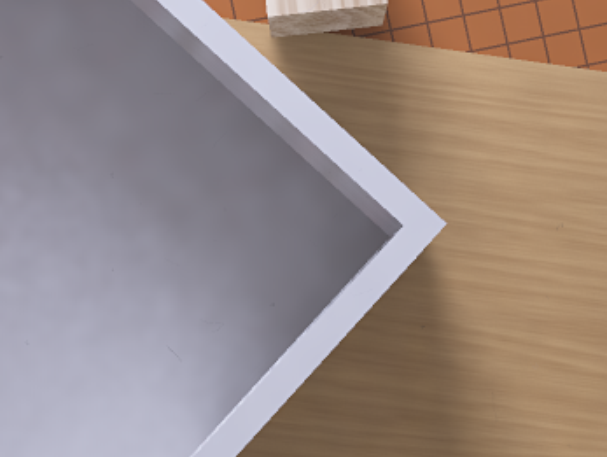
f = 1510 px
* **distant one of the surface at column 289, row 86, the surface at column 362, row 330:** surface at column 362, row 330
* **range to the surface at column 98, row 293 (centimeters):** 47.1
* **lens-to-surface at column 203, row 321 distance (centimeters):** 47.0
